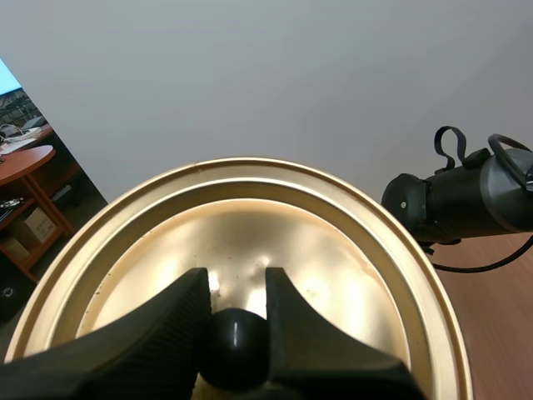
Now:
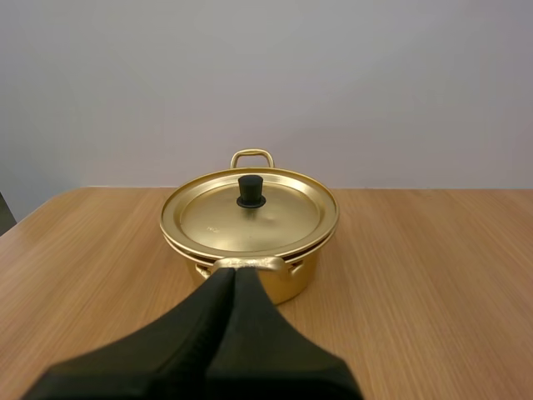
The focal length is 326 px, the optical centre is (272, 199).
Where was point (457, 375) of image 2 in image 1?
[475, 370]
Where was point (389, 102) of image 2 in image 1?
[416, 158]
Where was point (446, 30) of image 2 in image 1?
[452, 104]
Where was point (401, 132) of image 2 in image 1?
[430, 175]
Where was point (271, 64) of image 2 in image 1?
[321, 152]
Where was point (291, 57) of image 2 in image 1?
[334, 145]
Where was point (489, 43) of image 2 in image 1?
[489, 105]
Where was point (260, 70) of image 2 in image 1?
[313, 157]
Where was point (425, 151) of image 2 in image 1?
hidden
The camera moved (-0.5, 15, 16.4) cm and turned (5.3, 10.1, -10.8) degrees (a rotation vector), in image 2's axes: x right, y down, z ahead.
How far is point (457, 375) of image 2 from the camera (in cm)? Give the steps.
In image 1: (475, 370)
Lens distortion: small
With the camera's turn undone = (475, 370) rotated by (-5.3, -10.1, 10.8) degrees = (375, 424)
Parallax in x = 375 - 457 = -82 px
Pixels from centre = 375 - 272 = 103 px
Depth = (focal length * move right - pixels from centre * move ahead) / parallax = (326 * (-0.5) - 103 * 16.4) / (-82) = (-163 - 1689.2) / (-82) = -1852.2 / (-82) = 22.6 cm
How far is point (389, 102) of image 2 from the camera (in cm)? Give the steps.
In image 1: (416, 158)
Lens distortion: small
With the camera's turn undone = (416, 158) rotated by (-5.3, -10.1, 10.8) degrees = (354, 210)
Parallax in y = 210 - 102 = 108 px
Pixels from centre = 210 - 199 = 11 px
Depth = (focal length * move down - pixels from centre * move ahead) / parallax = (326 * 15 - 11 * 16.4) / 108 = (4890 - 180.4) / 108 = 4709.6 / 108 = 43.6 cm
